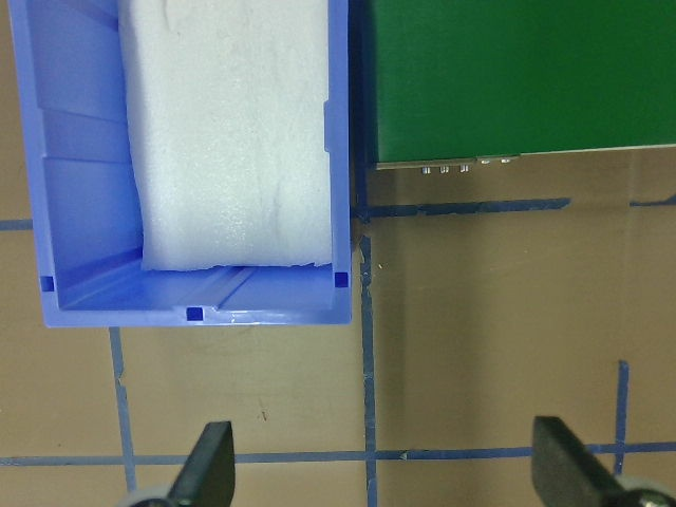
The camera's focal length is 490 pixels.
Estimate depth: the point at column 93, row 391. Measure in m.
Around 0.475 m.
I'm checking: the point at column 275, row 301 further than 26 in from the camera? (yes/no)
no
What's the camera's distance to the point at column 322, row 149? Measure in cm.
I'd estimate 40.1 cm.
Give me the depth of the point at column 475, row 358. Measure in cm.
About 46.0 cm from the camera.
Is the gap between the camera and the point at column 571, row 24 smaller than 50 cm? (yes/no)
yes
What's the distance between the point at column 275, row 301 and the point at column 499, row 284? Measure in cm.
About 22.2 cm apart.
